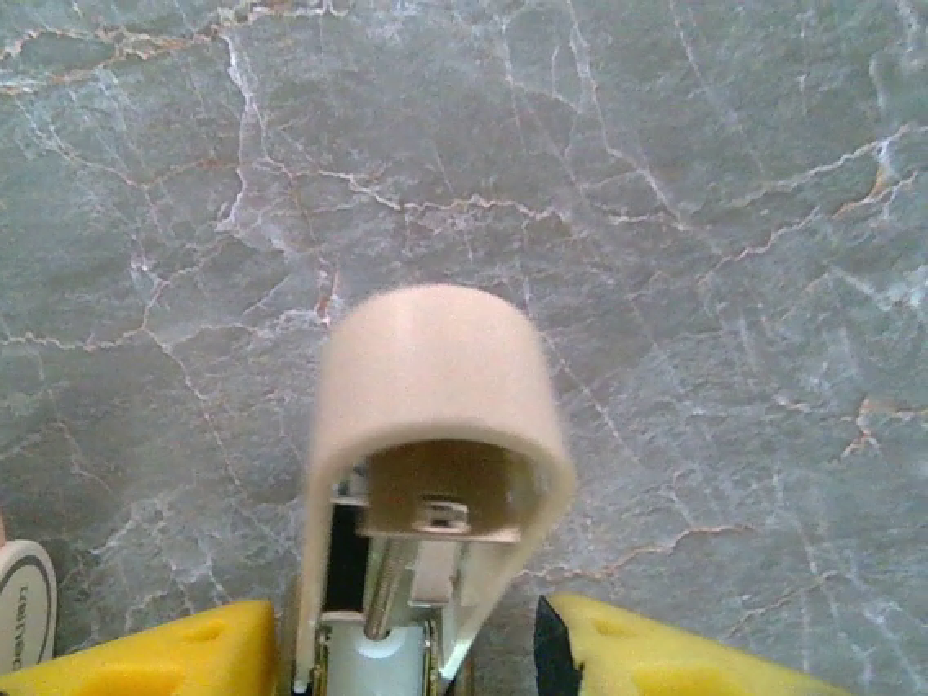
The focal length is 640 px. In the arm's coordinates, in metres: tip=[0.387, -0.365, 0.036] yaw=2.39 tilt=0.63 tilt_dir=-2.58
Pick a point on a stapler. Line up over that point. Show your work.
Stapler: at (430, 376)
Going straight down, the gripper lands at: (405, 631)
Error right in the image ≈ -0.006 m, ignoring height (the point only appears right of the landing spot because of the viewpoint)
Error up in the image ≈ 0.029 m
Image right, in the arm's axes = (cos(yaw), sin(yaw)) = (cos(2.39), sin(2.39)) = (-0.731, 0.683)
Image up, in the arm's axes = (-sin(yaw), cos(yaw)) = (-0.683, -0.731)
Move = error right × image right + error up × image up = -0.006 × (-0.731, 0.683) + 0.029 × (-0.683, -0.731) = (-0.015, -0.025) m
Goal = tip + move = (0.387, -0.365) + (-0.015, -0.025) = (0.372, -0.390) m
Distance to move = √((-0.015)² + (-0.025)²) = 0.029 m
Lined up to begin with (within 0.02 m)? 0.029 ≥ 0.02, so no
